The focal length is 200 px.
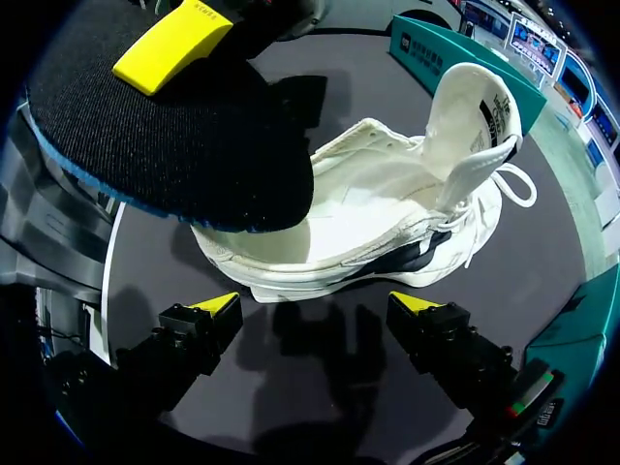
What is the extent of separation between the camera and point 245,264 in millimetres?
104

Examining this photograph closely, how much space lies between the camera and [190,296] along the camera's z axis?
18.7cm

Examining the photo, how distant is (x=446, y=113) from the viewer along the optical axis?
0.286ft

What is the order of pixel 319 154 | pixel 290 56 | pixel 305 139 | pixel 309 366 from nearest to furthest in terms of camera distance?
1. pixel 319 154
2. pixel 309 366
3. pixel 305 139
4. pixel 290 56

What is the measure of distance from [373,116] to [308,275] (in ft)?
0.916

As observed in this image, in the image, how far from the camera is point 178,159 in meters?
0.045

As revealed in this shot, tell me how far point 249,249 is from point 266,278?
19 mm

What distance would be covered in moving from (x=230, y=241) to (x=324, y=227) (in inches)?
3.19

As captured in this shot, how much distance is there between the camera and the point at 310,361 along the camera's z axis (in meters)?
0.155

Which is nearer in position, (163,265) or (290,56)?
(163,265)

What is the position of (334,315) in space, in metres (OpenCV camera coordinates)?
(0.018, 0.084, 0.172)

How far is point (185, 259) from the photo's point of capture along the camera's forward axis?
0.677 ft

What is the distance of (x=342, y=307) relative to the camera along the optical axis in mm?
174

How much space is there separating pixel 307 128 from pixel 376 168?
0.179 metres

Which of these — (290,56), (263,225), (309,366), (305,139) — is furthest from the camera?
(290,56)

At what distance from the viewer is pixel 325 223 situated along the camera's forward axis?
165 mm

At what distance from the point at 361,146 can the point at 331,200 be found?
0.051 m

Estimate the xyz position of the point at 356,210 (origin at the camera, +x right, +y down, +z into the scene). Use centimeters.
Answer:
(3.4, -1.0, 16.4)

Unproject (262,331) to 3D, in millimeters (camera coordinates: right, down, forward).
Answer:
(-49, 102, 169)

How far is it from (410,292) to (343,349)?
0.271 ft

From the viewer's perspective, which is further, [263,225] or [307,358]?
[307,358]

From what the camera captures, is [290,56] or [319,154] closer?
[319,154]

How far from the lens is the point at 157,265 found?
0.205 metres
